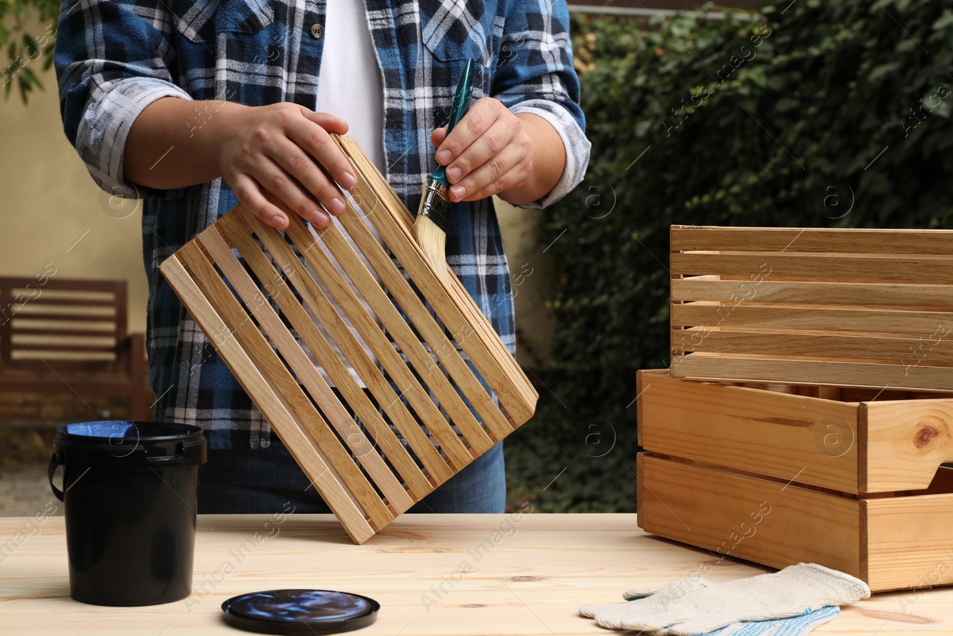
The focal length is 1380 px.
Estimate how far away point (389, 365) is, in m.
1.26
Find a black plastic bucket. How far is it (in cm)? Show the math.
Location: (128, 509)
Edge pixels: (127, 421), (131, 605)
Size in the image = sqrt((131 - 127)**2 + (605 - 421)**2) = 184 px
Physical size ~ 14.3 cm
Distance from the camera = focal length * physical size / size in the image = 1380 * 14.3 / 184 = 107.2 cm
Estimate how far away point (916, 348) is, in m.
1.21
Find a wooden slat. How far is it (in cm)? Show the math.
Location: (268, 403)
Edge pixels: (165, 260), (368, 538)
Size in the image = sqrt((368 - 165)**2 + (538 - 260)**2) = 344 px
Physical size ~ 31.5 cm
Distance from the camera = focal length * physical size / size in the image = 1380 * 31.5 / 344 = 126.4 cm
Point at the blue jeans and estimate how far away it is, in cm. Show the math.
Location: (293, 484)
Edge pixels: (198, 481), (504, 487)
Size in the image = sqrt((504 - 198)**2 + (487 - 481)**2) = 306 px
Physical size ~ 32.1 cm
Distance from the camera = focal length * physical size / size in the image = 1380 * 32.1 / 306 = 144.8 cm
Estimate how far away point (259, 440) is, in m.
1.43
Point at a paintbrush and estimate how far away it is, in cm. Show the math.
Location: (441, 188)
Edge pixels: (431, 264), (469, 60)
Size in the image = sqrt((469 - 431)**2 + (264 - 60)**2) = 208 px
Physical size ~ 19.4 cm
Distance from the camera = focal length * physical size / size in the image = 1380 * 19.4 / 208 = 128.7 cm
